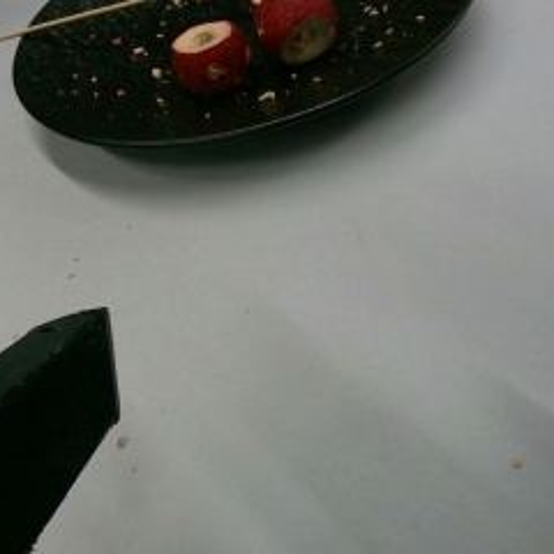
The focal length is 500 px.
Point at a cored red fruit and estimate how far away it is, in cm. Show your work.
Location: (211, 49)
Opposite edges: (175, 70), (248, 46)
Apparent span = sqrt((248 - 175)**2 + (70 - 46)**2) = 77 px
Physical span ~ 2.9 cm
Depth = focal length * physical span / apparent span = 500 * 2.9 / 77 = 18.8 cm
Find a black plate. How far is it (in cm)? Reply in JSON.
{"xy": [100, 91], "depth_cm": 21.3}
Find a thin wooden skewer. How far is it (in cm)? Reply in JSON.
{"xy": [47, 26], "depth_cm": 24.1}
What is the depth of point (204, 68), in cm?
18.6
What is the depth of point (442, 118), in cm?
18.5
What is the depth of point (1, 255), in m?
0.185
